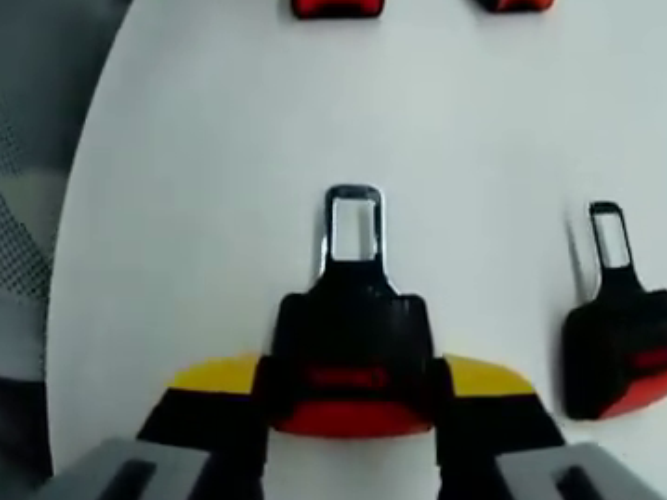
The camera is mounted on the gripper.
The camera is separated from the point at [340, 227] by 151 millimetres.
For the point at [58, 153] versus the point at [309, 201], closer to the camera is the point at [309, 201].
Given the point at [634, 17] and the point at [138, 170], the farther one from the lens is the point at [634, 17].
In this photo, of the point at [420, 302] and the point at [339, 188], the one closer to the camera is the point at [420, 302].
